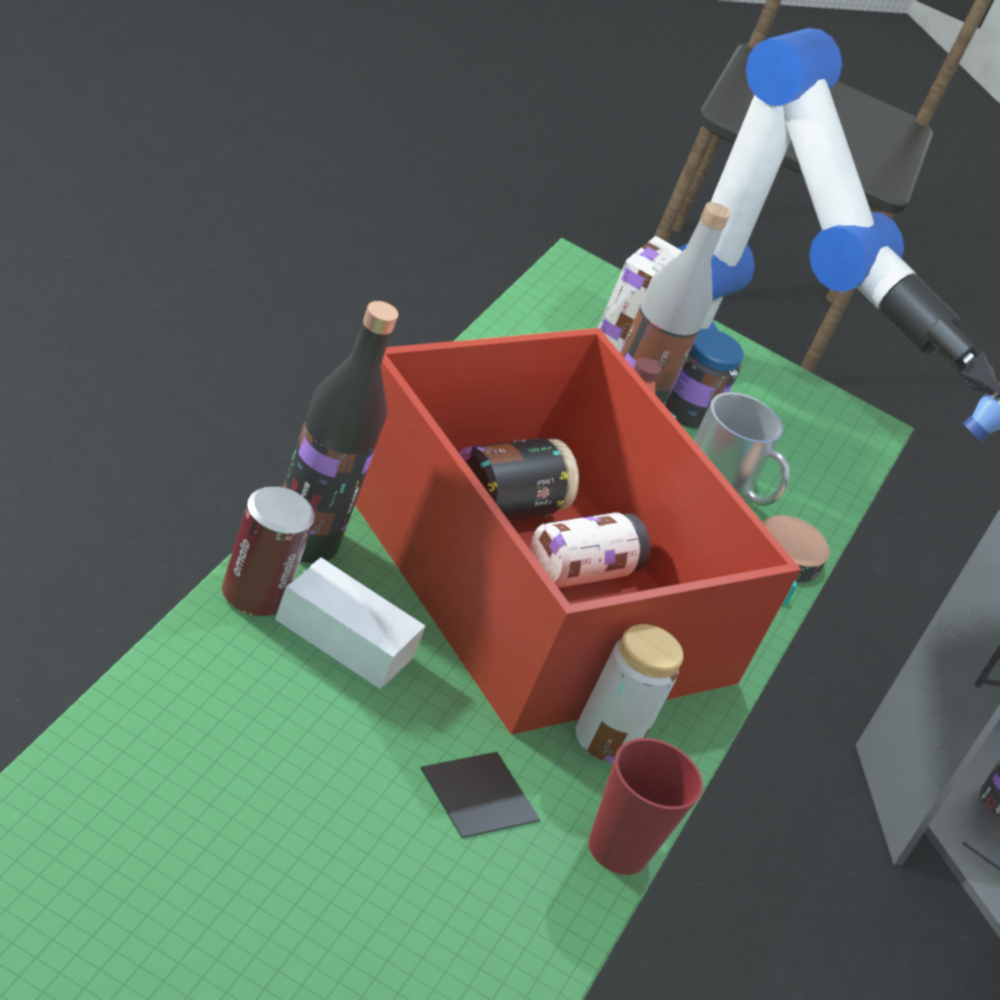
### The cup at x=637, y=819 or the mug at x=743, y=443: which one is farther away from the camera?
The mug.

### Find the real distance, not the image one, between the mug at x=743, y=443 and the jar at x=629, y=691. [m]
Approximately 0.48 meters.

### Which has the larger depth value, the jar at x=629, y=691 or the spot at x=777, y=117?
The spot at x=777, y=117.

